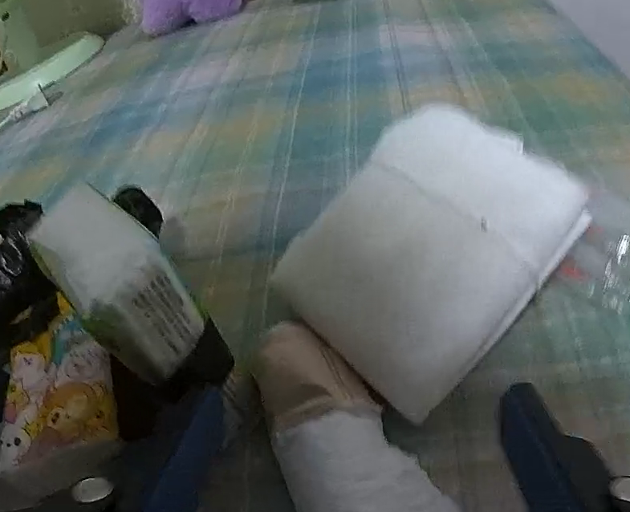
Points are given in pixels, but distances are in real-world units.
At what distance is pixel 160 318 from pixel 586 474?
0.09m

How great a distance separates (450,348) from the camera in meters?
0.13

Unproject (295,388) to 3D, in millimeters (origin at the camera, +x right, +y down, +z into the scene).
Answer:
(-5, 35, 128)

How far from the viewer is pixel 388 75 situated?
292mm

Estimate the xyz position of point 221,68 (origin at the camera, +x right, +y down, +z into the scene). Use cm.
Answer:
(-7.5, -14.6, 36.3)

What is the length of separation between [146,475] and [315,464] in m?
0.04

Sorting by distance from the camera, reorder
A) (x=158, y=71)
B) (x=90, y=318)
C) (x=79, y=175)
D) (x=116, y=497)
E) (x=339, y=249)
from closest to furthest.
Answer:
(x=116, y=497)
(x=90, y=318)
(x=339, y=249)
(x=79, y=175)
(x=158, y=71)

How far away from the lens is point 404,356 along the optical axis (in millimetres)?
130

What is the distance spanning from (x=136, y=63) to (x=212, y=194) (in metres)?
0.29

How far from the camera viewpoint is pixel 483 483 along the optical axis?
11.5 cm

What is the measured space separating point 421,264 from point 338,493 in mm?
66

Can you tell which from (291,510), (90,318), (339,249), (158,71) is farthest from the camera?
(158,71)

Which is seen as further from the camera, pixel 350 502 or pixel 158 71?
pixel 158 71

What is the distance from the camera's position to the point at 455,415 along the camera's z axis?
13.2 centimetres

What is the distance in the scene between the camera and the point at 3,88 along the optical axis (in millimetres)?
493

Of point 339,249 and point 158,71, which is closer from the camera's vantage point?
point 339,249

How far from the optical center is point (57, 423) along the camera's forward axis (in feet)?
0.42

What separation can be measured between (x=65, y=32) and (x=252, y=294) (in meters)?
0.63

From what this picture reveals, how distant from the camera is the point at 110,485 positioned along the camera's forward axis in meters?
0.08

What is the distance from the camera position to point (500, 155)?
0.14 metres

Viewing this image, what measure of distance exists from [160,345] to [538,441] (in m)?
0.08

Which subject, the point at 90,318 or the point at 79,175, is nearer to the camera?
the point at 90,318

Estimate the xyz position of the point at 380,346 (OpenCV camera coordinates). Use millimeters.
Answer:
(18, 25, 133)
